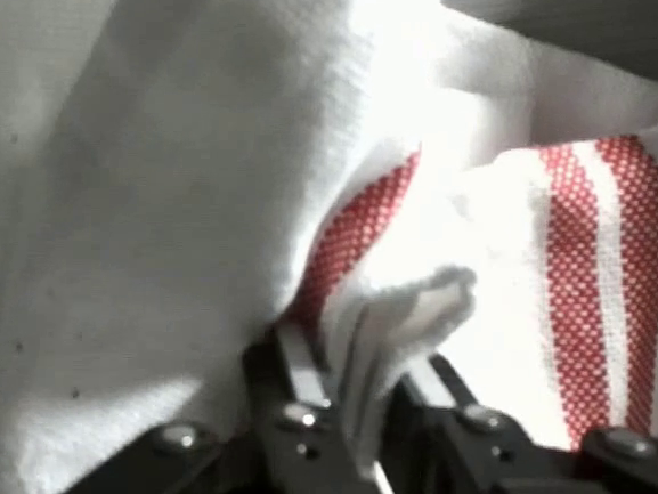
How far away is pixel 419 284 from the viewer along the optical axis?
150 mm

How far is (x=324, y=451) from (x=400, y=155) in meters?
0.060

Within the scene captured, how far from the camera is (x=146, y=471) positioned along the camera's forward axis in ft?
0.360

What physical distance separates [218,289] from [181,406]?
0.082 feet

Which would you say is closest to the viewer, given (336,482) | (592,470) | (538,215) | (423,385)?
(336,482)

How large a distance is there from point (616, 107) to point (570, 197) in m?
0.035

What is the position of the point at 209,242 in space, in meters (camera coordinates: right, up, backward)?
(-0.021, 0.001, -0.148)

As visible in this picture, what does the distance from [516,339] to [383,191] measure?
0.053m

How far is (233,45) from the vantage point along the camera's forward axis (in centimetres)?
13.8

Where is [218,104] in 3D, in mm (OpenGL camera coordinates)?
(-19, 24, -142)

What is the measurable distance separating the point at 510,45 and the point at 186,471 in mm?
135

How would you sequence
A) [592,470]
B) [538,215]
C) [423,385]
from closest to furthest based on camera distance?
[592,470], [423,385], [538,215]

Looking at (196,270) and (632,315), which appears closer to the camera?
(196,270)

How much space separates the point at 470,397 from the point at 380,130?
0.158 feet

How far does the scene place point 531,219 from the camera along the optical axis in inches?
7.32

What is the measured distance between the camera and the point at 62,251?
0.500 ft

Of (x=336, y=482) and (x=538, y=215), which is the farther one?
(x=538, y=215)

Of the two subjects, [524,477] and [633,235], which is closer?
[524,477]

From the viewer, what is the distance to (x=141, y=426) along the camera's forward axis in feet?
0.508

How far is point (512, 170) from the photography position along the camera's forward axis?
0.615 feet

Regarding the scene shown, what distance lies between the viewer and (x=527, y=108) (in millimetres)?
210

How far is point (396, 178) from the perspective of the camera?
155mm

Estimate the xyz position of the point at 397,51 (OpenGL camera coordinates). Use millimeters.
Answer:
(10, 31, -139)
